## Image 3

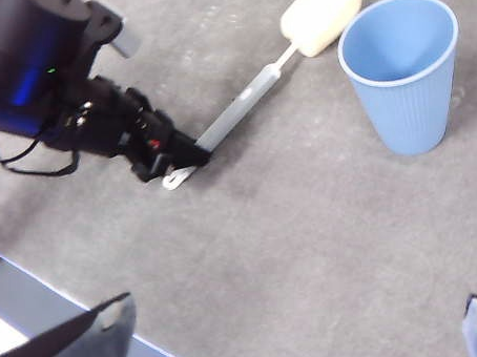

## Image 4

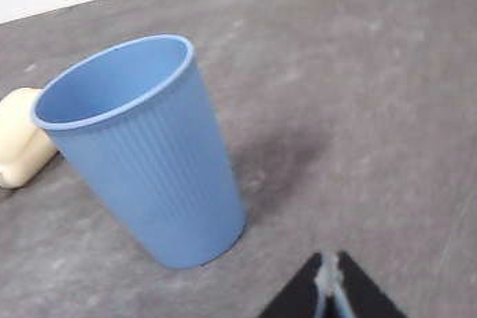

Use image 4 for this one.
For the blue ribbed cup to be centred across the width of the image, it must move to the right.
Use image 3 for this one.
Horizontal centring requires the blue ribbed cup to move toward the left.
